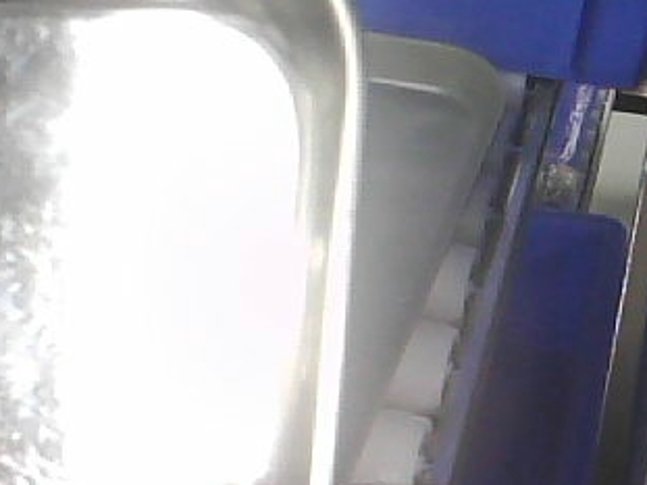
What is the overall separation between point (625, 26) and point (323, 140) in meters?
0.24

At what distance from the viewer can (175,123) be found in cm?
16.9

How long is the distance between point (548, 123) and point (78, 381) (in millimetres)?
306

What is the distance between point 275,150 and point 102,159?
2.9 centimetres

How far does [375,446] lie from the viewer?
30.7cm

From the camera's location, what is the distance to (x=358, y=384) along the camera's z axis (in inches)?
11.34

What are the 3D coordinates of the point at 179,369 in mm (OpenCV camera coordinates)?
(-22, 19, 155)

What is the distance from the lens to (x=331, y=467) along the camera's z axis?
0.12 m

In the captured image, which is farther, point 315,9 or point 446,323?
point 446,323

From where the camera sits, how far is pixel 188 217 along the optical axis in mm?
164

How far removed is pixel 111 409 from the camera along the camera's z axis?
0.15 m

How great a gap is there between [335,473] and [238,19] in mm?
90

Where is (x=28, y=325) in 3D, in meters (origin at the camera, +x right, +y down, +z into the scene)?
(-0.047, 0.013, 0.161)

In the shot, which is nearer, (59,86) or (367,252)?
(59,86)

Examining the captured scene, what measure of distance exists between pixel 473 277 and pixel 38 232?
8.70 inches

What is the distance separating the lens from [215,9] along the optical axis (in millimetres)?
176

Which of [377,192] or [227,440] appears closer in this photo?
[227,440]

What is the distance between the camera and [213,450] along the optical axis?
0.502 feet

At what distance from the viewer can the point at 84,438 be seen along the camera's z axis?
0.502ft

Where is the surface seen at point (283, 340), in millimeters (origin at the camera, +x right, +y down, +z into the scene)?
(-6, 16, 165)

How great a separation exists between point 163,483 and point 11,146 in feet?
0.21
